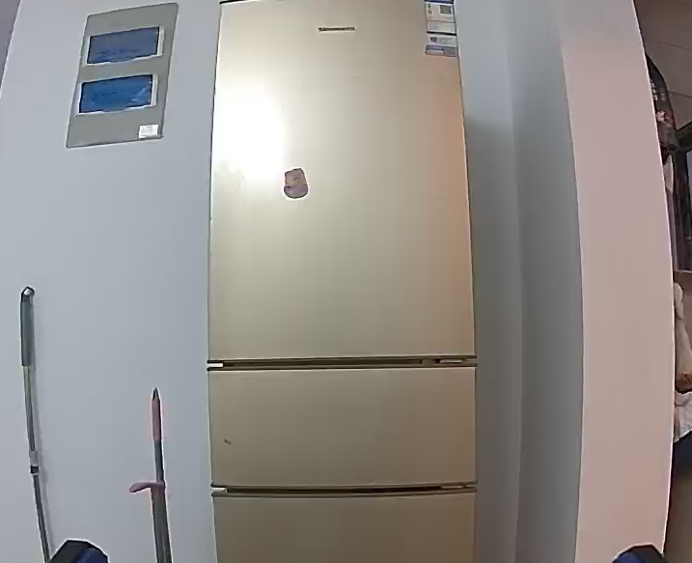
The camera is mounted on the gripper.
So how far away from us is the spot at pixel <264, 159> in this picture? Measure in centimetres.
118

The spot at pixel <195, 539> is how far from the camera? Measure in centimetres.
156

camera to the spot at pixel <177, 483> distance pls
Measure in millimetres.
1588

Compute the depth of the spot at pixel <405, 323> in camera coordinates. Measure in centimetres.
114

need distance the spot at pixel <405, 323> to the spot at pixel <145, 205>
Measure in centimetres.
96

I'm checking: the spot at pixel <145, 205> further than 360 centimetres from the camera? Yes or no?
No.

